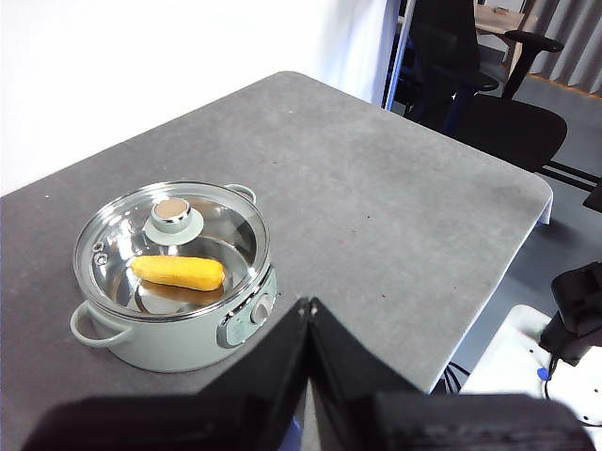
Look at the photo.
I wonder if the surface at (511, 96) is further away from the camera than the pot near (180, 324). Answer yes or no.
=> Yes
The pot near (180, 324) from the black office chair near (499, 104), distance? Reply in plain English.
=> Just about 1.796 m.
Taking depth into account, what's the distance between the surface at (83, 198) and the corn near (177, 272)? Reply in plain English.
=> About 0.325 m apart.
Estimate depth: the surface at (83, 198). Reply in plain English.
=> 0.790 m, roughly.
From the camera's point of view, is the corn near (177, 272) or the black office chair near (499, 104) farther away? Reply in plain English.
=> Looks like the black office chair.
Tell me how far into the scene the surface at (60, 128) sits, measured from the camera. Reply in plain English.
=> I'd say 0.815 m.
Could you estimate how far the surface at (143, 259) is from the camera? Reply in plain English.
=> The depth is 0.604 m.
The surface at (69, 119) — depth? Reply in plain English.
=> Approximately 0.822 m.
